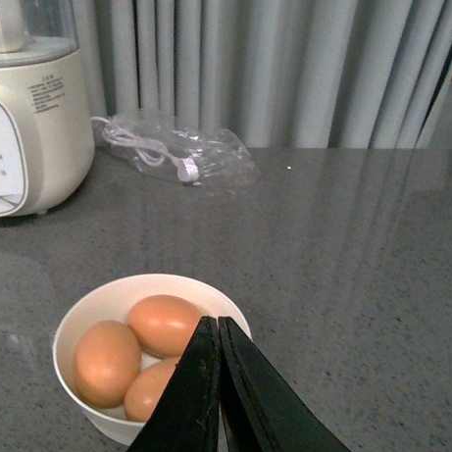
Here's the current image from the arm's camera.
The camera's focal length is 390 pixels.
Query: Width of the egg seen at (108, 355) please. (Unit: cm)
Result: 3.8 centimetres.
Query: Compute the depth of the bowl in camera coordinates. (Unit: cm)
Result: 27.0 centimetres.
